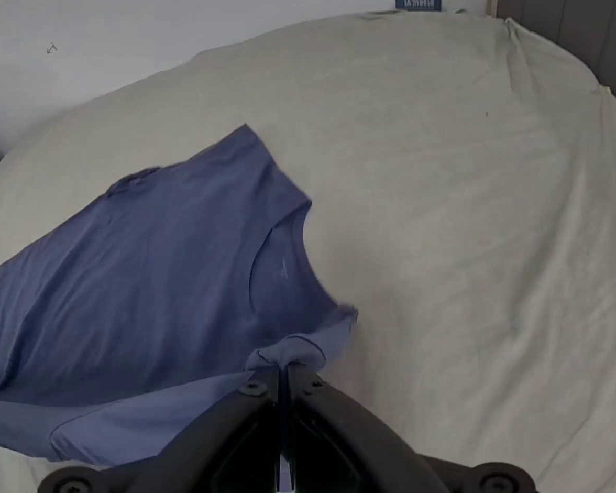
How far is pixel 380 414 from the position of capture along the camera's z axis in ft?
0.75

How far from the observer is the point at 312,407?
7.6 cm

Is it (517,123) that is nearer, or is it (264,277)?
(264,277)

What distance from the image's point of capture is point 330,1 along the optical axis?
73.4cm

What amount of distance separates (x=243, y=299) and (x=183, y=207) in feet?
0.52

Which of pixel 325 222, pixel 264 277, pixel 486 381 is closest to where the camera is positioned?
pixel 486 381

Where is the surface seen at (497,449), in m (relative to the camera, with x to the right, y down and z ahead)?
(0.171, 0.179, 0.190)

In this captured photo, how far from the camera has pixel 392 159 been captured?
0.38 metres

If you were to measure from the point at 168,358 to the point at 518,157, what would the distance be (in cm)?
51.1

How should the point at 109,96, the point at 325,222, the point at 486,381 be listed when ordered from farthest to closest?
the point at 109,96 → the point at 325,222 → the point at 486,381

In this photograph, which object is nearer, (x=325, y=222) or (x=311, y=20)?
(x=325, y=222)

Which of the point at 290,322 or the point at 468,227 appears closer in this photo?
the point at 290,322

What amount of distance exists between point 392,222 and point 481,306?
0.437 ft

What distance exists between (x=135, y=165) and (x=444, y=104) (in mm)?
546

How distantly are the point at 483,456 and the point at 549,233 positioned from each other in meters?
0.26

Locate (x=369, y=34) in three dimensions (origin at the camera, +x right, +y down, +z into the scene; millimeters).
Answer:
(164, -535, 626)

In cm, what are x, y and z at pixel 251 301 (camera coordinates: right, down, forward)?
(-5.7, 5.6, 29.5)

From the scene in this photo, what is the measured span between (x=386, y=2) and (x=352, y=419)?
1109mm

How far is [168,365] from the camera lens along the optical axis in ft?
0.87

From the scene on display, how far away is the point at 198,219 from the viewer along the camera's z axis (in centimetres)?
35.0

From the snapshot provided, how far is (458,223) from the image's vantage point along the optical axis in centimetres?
31.5

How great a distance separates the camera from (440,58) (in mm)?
510

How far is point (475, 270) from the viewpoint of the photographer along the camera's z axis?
28.4cm
